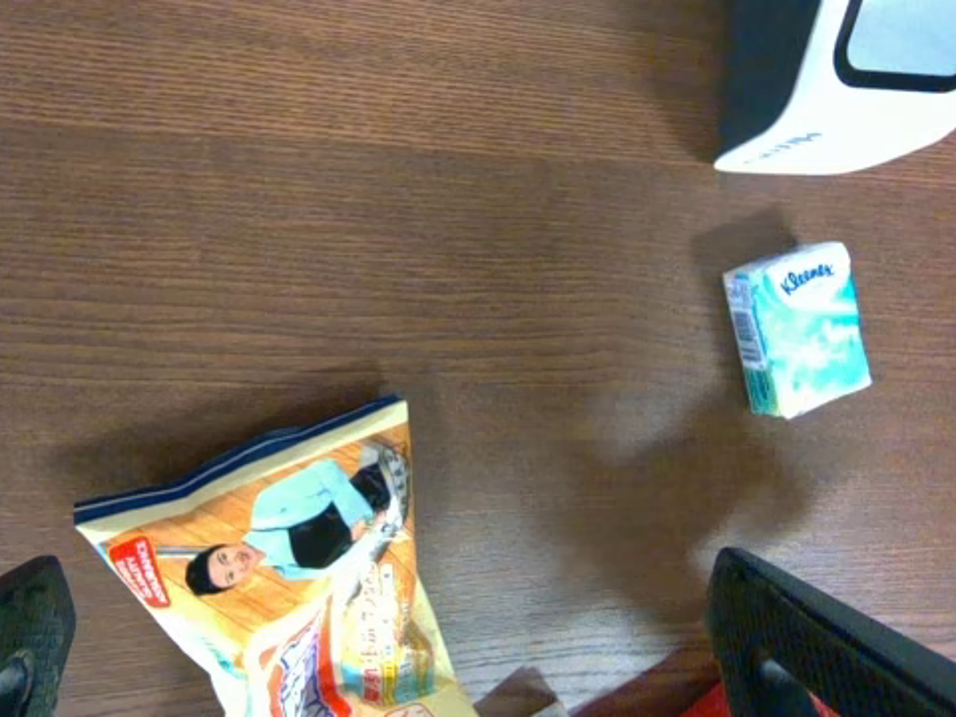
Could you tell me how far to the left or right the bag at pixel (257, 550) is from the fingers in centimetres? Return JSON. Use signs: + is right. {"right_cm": -5.1}
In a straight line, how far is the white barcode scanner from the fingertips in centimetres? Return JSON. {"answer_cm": 27.9}
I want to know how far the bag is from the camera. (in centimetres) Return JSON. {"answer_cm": 24.5}
